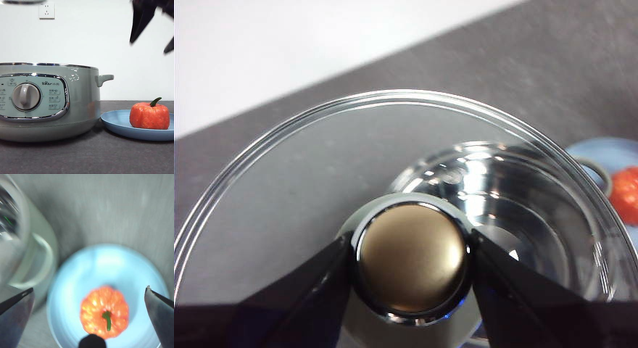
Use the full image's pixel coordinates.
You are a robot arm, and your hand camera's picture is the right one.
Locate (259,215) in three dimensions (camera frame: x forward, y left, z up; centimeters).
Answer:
(55.5, 25.4, -6.8)

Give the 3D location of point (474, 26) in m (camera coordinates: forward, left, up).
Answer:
(0.840, -0.160, 0.376)

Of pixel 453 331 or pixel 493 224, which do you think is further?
pixel 493 224

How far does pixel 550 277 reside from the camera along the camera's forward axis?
364 mm

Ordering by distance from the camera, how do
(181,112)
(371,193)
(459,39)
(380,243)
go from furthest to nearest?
1. (459,39)
2. (181,112)
3. (371,193)
4. (380,243)

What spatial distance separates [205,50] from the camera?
0.62 m

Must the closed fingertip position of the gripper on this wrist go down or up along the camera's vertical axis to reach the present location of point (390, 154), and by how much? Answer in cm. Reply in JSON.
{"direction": "up", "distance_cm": 6.2}

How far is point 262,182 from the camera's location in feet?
1.96

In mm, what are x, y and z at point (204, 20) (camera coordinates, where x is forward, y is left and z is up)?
(589, 370, 277)

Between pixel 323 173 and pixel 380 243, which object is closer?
pixel 380 243

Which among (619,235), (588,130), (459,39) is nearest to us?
(619,235)

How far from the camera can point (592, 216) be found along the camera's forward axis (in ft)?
0.62

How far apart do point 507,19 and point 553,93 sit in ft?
1.01

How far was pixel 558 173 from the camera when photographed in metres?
0.20

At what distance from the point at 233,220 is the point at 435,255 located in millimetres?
549

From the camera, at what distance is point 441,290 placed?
105mm

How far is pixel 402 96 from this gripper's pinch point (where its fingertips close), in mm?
88

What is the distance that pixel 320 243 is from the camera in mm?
503

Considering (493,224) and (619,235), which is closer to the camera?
(619,235)

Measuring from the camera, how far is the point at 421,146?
58.5cm

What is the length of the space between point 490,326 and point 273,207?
52.2cm

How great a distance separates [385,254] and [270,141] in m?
0.10

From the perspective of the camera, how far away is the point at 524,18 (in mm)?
829

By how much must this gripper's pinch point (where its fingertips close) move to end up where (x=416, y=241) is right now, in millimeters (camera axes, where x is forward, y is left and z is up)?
(-22, -2, 4)

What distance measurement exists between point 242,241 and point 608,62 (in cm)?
76.9

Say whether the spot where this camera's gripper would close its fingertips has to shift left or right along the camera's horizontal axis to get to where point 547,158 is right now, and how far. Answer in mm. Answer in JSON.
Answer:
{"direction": "right", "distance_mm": 81}

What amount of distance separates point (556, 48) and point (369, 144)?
1.551 feet
